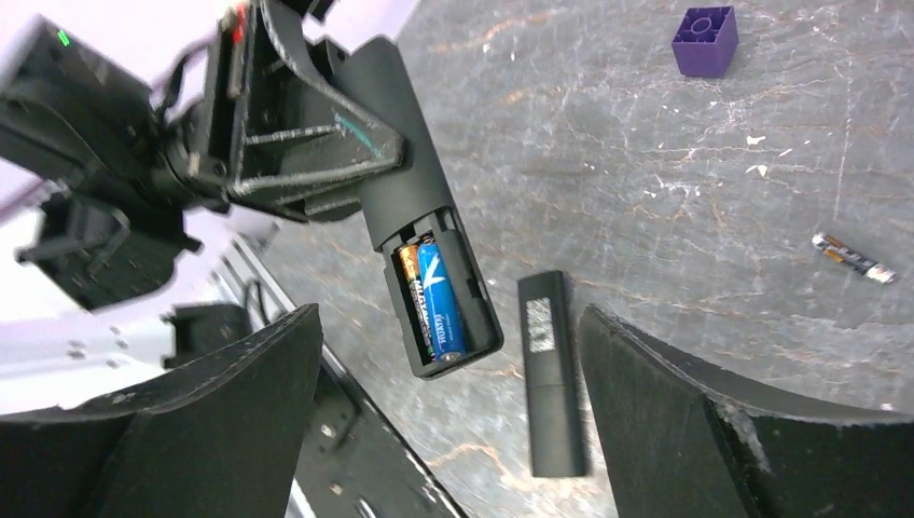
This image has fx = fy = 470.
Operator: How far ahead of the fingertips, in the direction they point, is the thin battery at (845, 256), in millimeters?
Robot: 91 millimeters
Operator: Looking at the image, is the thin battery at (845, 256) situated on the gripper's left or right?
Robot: right
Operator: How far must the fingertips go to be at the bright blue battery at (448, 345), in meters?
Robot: 0.016 meters
